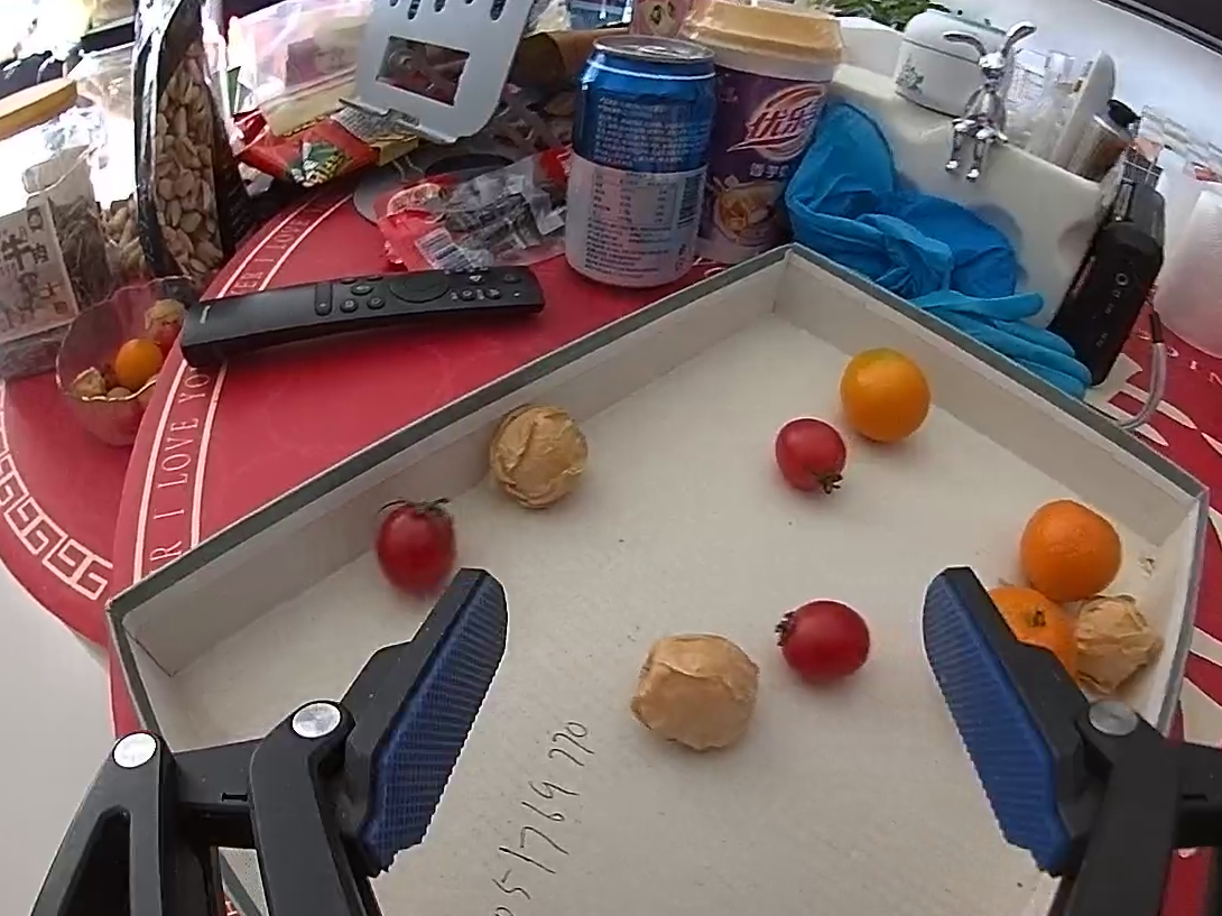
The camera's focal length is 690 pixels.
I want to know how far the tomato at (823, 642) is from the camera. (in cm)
16.3 cm

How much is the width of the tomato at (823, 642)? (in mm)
23 mm

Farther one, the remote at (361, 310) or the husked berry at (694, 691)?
the remote

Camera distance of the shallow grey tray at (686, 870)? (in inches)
5.0 in

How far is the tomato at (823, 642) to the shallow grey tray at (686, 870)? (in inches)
2.6 in

